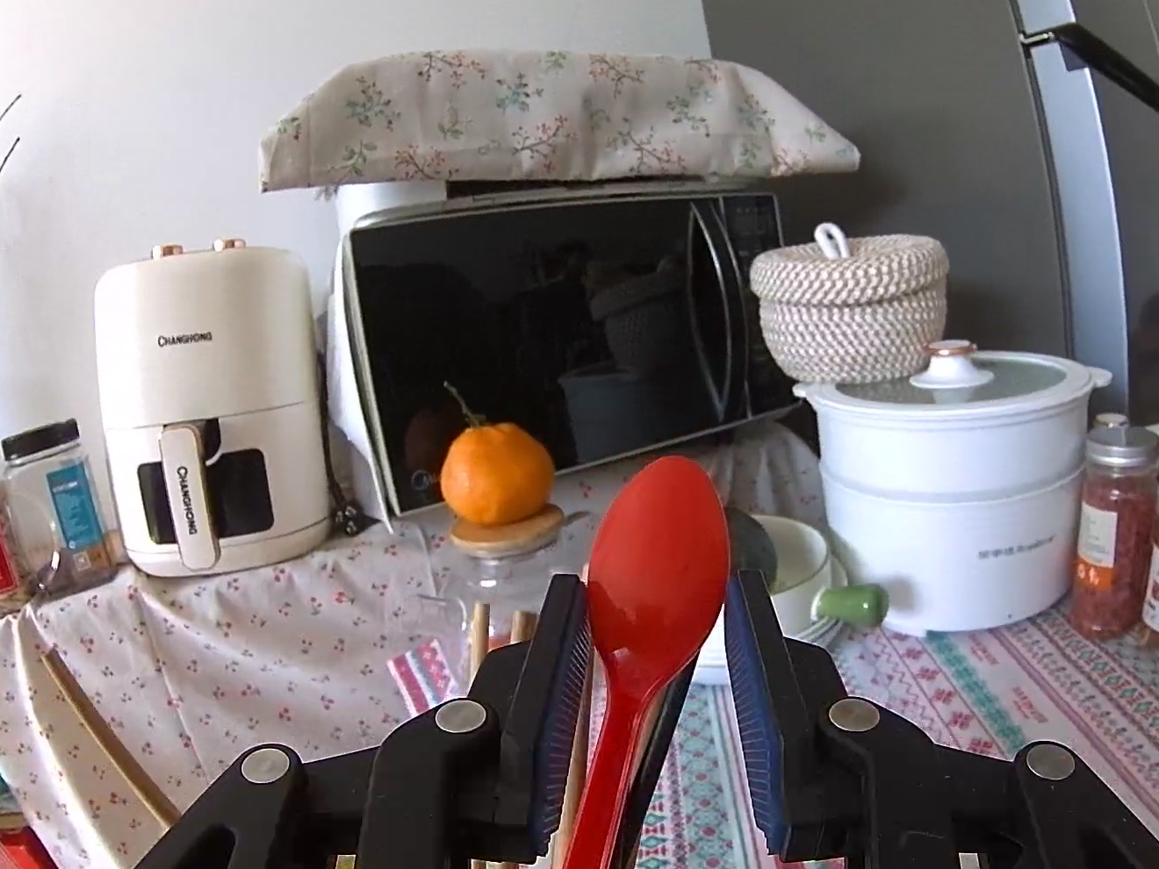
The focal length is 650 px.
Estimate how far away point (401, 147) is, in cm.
44.8
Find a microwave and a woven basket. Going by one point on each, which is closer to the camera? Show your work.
Microwave: at (584, 317), depth ≈ 59.7 cm
Woven basket: at (847, 309), depth ≈ 47.7 cm
Compare the depths: 47.7 < 59.7
Closer: woven basket
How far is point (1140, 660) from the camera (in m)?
0.337
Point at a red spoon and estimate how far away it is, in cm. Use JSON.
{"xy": [657, 575], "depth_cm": 11.7}
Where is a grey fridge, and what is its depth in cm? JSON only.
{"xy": [989, 32], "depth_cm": 57.2}
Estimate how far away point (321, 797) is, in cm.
6.3
